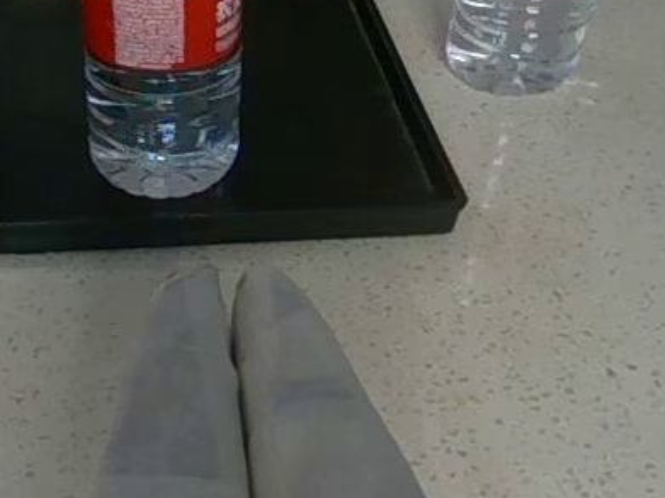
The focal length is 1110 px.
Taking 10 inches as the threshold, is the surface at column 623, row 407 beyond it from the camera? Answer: yep
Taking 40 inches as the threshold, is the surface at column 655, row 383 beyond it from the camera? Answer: nope
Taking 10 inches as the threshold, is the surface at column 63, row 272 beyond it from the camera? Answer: yep
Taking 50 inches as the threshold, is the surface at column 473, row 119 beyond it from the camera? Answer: nope
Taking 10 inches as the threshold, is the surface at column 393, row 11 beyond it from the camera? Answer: yep
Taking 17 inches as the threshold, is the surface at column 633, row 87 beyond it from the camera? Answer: yep
